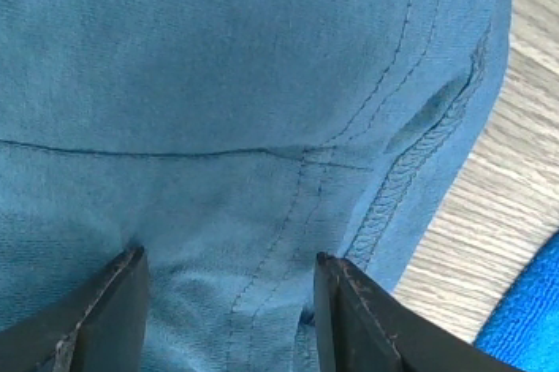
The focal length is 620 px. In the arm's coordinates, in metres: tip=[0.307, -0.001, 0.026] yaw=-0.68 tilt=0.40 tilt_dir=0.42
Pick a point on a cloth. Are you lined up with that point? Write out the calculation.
Cloth: at (40, 45)
Where the gripper would land: (230, 260)
Gap right in the picture ≈ -0.035 m
Gap up in the picture ≈ 0.059 m
Picture right, in the arm's axes = (cos(yaw), sin(yaw)) = (cos(-0.68), sin(-0.68)) = (0.778, -0.629)
Picture up, in the arm's axes = (-sin(yaw), cos(yaw)) = (0.629, 0.778)
Move = gap right × picture right + gap up × picture up = -0.035 × (0.778, -0.629) + 0.059 × (0.629, 0.778) = (0.010, 0.068) m
Goal = tip + move = (0.307, -0.001) + (0.010, 0.068) = (0.317, 0.067) m
Distance to move = √(0.010² + 0.068²) = 0.069 m
Lined up (within 0.02 m)? 0.069 ≥ 0.02, so no
